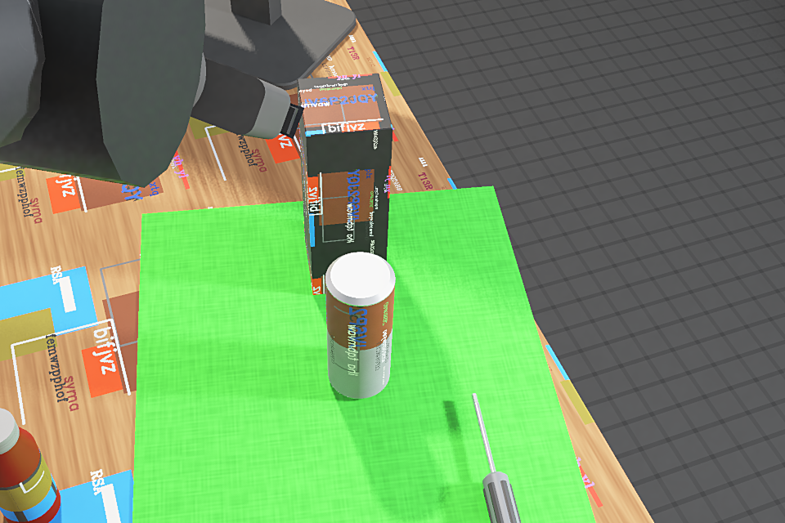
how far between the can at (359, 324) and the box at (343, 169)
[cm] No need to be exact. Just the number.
13
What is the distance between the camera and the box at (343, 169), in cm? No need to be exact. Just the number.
77
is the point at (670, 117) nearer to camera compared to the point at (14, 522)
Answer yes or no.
no
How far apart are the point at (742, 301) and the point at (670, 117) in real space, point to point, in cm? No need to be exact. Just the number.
59
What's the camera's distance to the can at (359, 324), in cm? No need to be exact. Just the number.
73
